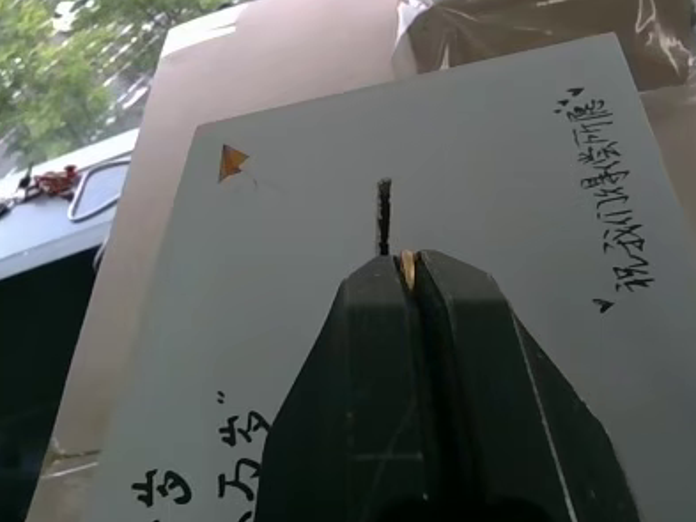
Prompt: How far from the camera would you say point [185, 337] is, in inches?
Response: 5.7 in

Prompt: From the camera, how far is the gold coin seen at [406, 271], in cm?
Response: 9.3 cm

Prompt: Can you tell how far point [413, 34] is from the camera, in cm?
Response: 35.7 cm

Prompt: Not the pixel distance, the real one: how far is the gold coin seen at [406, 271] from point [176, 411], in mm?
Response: 62 mm

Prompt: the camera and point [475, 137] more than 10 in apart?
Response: No

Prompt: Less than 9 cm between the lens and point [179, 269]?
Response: No

